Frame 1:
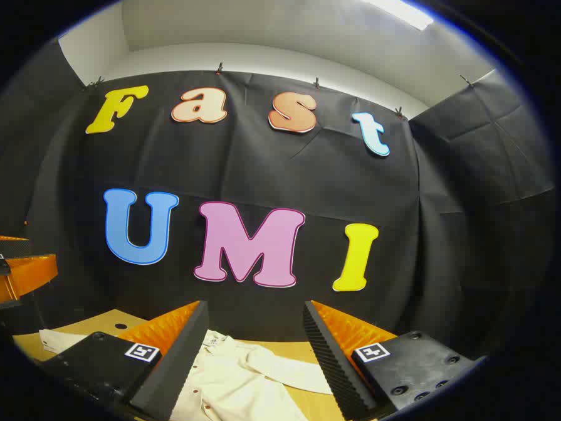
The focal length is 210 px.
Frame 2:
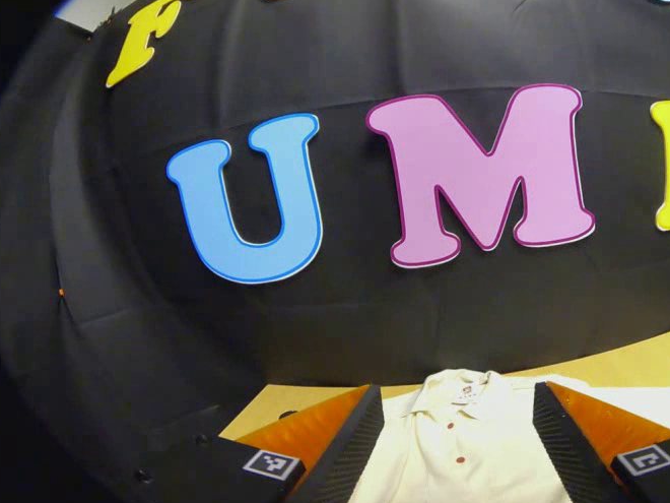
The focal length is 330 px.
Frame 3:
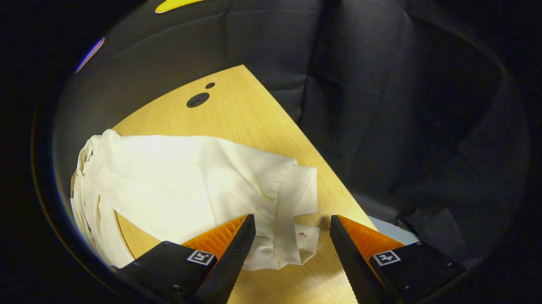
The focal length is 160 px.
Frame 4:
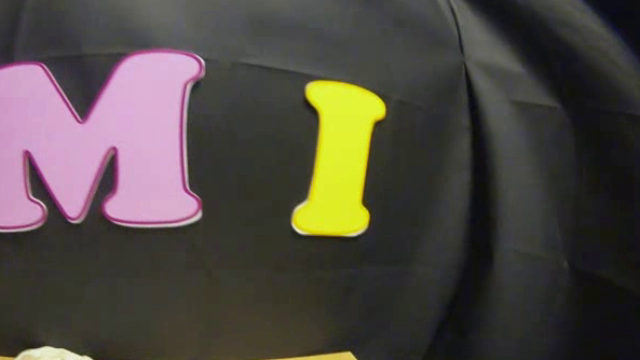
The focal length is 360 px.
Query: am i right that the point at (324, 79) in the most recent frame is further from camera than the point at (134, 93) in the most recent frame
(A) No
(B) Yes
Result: (B)
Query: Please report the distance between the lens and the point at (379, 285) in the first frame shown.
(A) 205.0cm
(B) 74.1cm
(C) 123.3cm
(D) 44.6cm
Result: (B)
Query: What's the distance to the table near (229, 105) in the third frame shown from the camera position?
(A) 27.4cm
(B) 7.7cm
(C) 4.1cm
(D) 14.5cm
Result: (A)
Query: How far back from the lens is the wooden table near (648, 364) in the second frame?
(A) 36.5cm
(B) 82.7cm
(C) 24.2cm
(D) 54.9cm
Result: (A)
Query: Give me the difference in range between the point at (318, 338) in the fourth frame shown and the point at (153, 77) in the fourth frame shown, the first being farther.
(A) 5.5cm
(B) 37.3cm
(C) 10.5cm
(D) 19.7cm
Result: (D)
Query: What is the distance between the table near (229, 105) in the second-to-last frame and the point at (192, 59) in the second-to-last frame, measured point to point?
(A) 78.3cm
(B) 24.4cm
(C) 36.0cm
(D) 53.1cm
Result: (B)
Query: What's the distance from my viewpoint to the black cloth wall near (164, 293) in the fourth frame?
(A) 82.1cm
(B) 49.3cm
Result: (B)
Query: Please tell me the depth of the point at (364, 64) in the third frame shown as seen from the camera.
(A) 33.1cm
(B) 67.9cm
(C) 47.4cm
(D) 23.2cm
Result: (A)
